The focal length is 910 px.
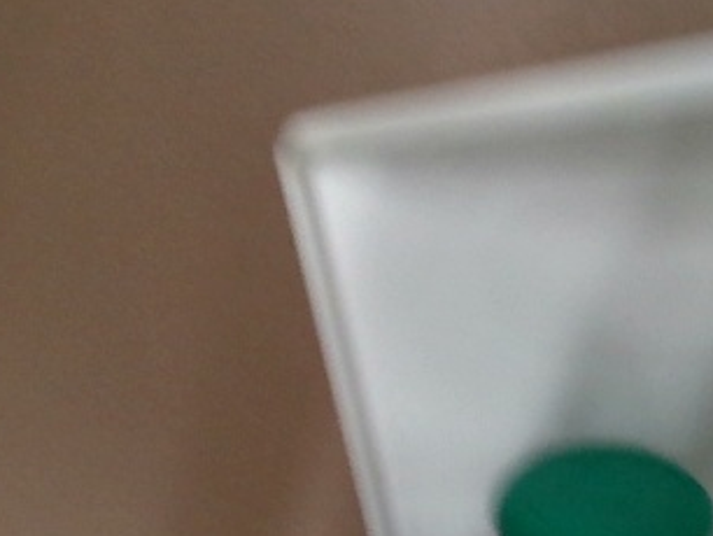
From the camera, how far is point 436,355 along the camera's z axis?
21.1 centimetres

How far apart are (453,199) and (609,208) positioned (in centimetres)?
3.4

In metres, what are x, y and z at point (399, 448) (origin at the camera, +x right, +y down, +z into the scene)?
(0.011, 0.045, 0.221)

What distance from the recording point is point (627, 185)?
18.6cm

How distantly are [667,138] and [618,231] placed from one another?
2.2 cm

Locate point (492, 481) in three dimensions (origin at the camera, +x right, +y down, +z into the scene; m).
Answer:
(0.033, 0.052, 0.214)

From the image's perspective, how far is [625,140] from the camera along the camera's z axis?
0.185 metres

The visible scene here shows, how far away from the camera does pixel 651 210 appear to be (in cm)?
18.6

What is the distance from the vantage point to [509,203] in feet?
0.644

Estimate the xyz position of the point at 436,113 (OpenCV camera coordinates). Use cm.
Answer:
(1.8, -3.3, 19.5)

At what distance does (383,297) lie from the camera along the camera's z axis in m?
0.212

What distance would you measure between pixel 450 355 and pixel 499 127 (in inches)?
2.11

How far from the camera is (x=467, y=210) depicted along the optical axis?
0.200 m

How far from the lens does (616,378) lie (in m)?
0.196

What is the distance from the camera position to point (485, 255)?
7.90 inches
